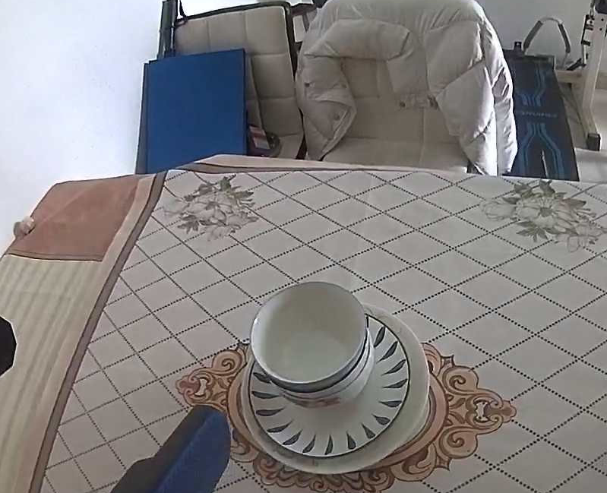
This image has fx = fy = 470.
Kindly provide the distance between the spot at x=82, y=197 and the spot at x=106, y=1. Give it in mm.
Estimated: 559 mm.
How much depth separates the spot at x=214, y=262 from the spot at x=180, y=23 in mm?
Roughly 588 mm.
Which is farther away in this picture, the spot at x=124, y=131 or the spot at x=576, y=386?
the spot at x=124, y=131
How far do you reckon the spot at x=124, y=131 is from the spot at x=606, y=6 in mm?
The distance is about 1915 mm.
